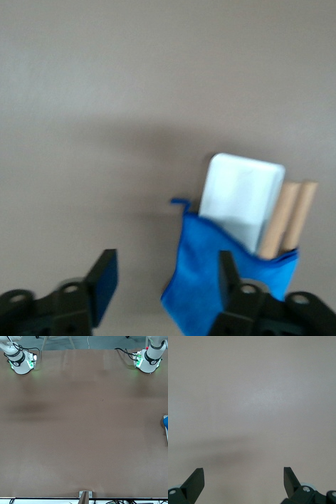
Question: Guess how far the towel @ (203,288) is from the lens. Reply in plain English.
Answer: 33.5 centimetres.

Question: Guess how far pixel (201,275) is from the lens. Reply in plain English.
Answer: 33.8 centimetres.

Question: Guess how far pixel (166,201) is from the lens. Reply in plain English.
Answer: 37.3 centimetres.

